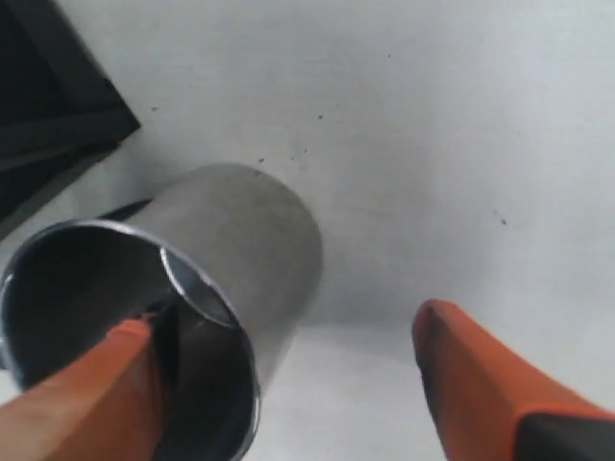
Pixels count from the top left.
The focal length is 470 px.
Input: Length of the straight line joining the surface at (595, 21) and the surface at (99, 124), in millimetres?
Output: About 176mm
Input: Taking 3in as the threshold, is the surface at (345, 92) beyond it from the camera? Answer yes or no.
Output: Yes
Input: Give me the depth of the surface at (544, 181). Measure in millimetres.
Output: About 167mm
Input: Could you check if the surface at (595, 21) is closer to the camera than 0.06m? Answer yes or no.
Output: No
